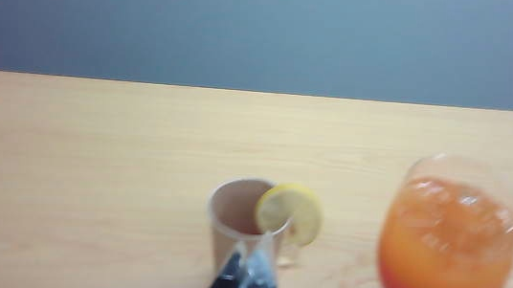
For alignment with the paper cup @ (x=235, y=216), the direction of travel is left.
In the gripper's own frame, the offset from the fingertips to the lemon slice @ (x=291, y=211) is 11 mm to the right, 185 mm down and 212 mm forward.
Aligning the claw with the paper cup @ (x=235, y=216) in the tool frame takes 41 mm to the left and 216 mm down.
